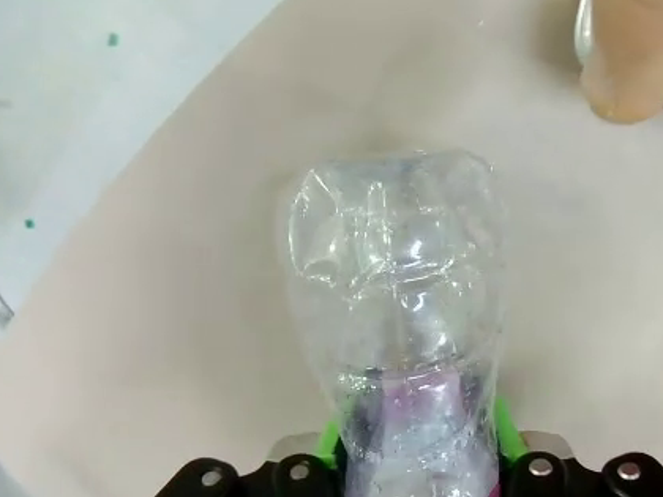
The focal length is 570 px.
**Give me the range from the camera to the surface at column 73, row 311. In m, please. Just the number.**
0.170

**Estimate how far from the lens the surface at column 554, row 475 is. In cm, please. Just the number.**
9.7

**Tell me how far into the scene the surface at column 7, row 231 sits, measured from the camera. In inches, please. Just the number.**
44.9

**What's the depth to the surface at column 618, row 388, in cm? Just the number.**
15.9

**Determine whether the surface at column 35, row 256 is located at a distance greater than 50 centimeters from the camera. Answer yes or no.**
yes

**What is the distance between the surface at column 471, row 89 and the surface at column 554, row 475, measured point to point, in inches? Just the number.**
3.8

